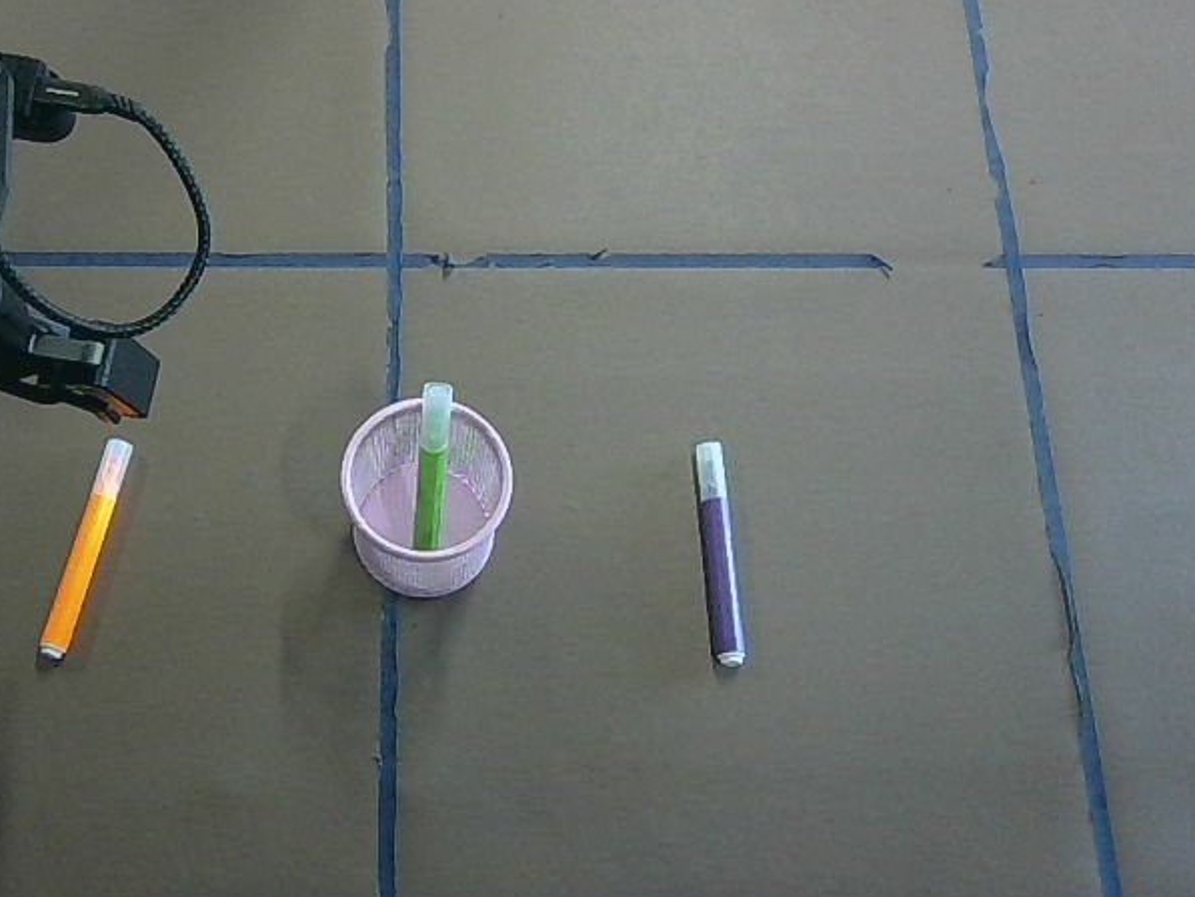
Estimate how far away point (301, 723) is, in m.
0.793
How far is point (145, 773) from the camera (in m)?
0.783
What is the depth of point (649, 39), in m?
0.963
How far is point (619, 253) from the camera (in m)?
0.896
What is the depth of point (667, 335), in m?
0.884
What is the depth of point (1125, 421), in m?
0.859
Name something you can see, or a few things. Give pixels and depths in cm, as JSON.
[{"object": "purple highlighter pen", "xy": [711, 459], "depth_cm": 85.3}]
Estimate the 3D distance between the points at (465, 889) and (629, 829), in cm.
9.6
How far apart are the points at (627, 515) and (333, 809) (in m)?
0.242
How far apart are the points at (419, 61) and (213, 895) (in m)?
0.547
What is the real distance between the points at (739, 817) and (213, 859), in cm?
29.2
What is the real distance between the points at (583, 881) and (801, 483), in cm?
27.2
